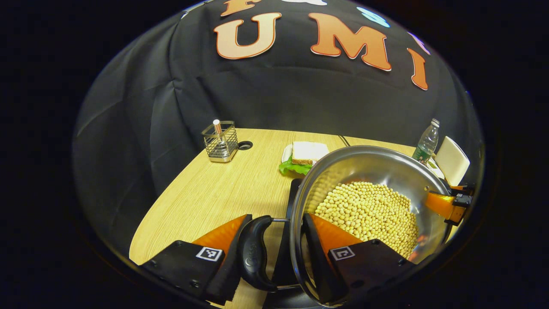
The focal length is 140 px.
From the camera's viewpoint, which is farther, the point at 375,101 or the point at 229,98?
the point at 229,98

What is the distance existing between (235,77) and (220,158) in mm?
389

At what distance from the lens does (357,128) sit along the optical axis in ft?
1.748

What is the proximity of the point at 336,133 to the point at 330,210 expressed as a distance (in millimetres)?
509

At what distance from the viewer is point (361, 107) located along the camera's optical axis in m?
0.457

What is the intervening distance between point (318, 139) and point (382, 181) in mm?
381

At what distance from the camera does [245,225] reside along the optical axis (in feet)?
0.360

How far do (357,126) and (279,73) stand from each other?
1.381ft

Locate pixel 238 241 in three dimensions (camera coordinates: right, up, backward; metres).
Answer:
(-0.028, -0.075, -0.084)

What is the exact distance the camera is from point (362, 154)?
7.25 inches

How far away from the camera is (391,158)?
0.178 metres

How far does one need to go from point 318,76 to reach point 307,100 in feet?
0.403

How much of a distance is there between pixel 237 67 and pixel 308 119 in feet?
1.302

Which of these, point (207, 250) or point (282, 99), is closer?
point (207, 250)

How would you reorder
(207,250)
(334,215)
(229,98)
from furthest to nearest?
(229,98)
(334,215)
(207,250)

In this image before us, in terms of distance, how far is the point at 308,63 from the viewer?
0.374 m

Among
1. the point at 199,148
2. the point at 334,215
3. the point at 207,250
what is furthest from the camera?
the point at 199,148

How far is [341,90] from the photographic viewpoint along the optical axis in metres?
0.432

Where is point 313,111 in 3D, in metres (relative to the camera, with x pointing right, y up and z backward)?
(0.164, 0.208, -0.527)

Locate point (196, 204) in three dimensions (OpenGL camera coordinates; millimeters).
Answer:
(-207, -149, -298)

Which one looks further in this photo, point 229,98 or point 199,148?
point 199,148

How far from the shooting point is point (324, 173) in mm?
166

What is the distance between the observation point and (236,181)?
1.227 ft
